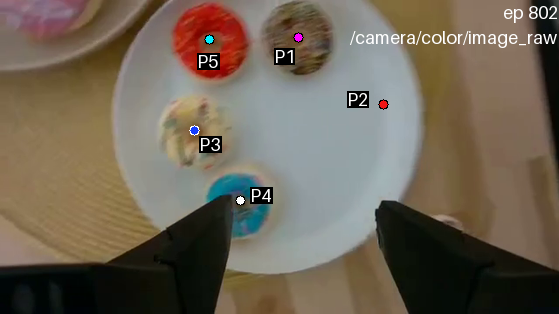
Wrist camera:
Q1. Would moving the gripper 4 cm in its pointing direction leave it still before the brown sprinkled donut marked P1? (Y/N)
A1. Y

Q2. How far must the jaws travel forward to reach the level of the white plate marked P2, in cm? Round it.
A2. 9 cm

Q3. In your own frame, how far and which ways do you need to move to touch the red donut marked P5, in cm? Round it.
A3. left by 5 cm, up by 7 cm, forward by 9 cm

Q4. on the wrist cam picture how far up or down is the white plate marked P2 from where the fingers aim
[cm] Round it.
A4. up by 3 cm

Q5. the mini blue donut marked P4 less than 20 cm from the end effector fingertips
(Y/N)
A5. Y

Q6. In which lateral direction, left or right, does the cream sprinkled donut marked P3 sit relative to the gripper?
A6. left

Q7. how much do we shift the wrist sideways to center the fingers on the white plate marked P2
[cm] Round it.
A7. right by 6 cm

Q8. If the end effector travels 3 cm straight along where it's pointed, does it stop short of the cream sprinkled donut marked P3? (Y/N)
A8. Y

